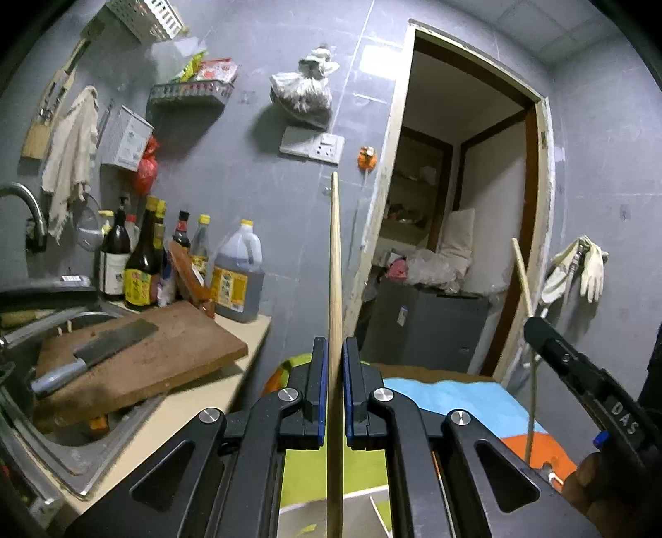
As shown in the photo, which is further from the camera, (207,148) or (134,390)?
(207,148)

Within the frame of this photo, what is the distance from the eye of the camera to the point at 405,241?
204.7 cm

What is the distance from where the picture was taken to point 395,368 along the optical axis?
20.46 inches

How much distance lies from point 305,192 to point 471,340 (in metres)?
1.148

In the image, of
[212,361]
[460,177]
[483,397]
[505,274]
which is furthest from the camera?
[460,177]

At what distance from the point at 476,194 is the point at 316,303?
149.5 cm

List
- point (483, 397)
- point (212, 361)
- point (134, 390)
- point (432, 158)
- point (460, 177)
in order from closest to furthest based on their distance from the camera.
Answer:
point (134, 390), point (212, 361), point (483, 397), point (460, 177), point (432, 158)

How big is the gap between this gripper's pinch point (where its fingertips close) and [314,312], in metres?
0.597

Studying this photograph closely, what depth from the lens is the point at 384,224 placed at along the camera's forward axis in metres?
2.016

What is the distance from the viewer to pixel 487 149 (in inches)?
54.73

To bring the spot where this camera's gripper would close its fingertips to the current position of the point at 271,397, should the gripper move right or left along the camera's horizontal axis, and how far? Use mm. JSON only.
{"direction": "left", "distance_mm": 20}

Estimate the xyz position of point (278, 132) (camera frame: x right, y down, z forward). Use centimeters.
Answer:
(-15.5, -41.9, 62.8)

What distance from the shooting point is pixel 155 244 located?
50.4 cm

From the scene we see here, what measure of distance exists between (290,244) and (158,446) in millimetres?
579

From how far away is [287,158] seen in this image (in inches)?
25.36

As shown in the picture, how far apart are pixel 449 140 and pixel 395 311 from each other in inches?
63.69

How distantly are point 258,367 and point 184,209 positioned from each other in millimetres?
531

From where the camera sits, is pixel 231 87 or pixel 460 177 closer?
pixel 231 87

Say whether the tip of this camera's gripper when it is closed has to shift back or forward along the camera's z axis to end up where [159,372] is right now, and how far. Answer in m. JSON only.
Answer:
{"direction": "forward", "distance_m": 0.138}

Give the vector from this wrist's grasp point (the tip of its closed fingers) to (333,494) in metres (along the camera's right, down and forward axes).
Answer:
(0.001, 0.060, -0.048)

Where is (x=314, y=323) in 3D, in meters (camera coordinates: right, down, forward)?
(-0.052, 0.126, 0.728)

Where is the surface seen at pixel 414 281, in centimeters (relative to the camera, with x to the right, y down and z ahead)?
(42.0, 0.9, 126.2)

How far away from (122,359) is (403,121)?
230.0 cm

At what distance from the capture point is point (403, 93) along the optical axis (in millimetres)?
639

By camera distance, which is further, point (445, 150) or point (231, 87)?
point (445, 150)

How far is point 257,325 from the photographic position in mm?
628

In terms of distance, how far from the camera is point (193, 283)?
1.656 feet
